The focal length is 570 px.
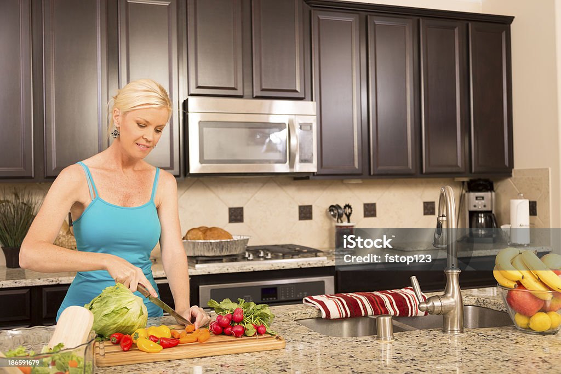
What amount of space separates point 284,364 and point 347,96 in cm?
255

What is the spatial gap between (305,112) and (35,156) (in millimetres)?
1544

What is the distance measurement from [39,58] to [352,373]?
255 cm

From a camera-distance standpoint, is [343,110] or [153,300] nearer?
[153,300]

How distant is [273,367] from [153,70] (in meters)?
2.32

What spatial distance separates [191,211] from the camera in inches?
144

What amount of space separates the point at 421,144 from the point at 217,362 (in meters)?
2.76

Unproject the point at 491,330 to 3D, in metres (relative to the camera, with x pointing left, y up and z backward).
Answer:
(-0.62, -0.42, -1.67)

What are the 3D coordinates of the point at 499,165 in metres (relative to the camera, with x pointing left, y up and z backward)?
(-1.53, 0.15, -4.00)

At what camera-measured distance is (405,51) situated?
3.79m

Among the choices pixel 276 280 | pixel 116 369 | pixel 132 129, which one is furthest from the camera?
pixel 276 280

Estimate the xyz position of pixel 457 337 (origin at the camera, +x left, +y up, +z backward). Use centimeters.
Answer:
(-49, -42, -159)

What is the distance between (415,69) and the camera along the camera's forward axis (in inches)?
150

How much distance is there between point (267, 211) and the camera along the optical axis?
3838 millimetres

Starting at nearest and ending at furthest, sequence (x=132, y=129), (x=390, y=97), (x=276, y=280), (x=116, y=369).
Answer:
(x=116, y=369)
(x=132, y=129)
(x=276, y=280)
(x=390, y=97)

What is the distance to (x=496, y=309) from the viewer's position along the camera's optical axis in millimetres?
1984

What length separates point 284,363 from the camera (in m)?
1.35

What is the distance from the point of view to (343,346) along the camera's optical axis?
4.91ft

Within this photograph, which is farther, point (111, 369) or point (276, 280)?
point (276, 280)

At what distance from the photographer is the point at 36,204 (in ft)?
11.0

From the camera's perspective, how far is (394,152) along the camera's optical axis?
374cm

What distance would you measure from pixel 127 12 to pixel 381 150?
1752 millimetres

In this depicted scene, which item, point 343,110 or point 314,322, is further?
point 343,110
